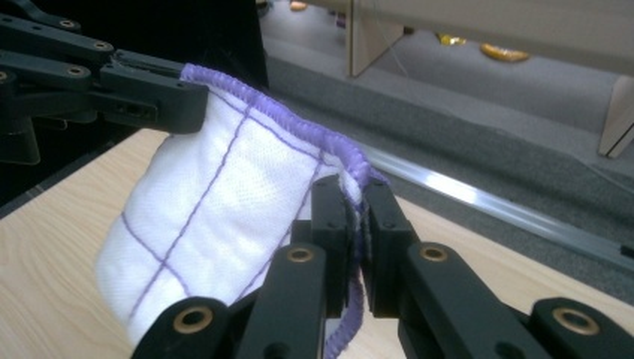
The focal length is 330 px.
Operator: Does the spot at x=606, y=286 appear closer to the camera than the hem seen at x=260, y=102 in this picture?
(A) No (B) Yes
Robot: A
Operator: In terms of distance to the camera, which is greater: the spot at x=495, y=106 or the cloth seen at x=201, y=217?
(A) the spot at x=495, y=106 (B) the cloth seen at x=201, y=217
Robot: A
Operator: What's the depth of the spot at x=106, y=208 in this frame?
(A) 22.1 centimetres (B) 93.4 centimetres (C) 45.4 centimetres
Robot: C
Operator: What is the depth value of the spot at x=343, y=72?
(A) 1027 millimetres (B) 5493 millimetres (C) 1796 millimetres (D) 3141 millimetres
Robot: C
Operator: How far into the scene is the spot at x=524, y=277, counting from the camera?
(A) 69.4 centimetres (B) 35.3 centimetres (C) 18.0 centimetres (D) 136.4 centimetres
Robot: B
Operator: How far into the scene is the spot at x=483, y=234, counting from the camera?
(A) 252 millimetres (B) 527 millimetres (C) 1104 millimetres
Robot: C
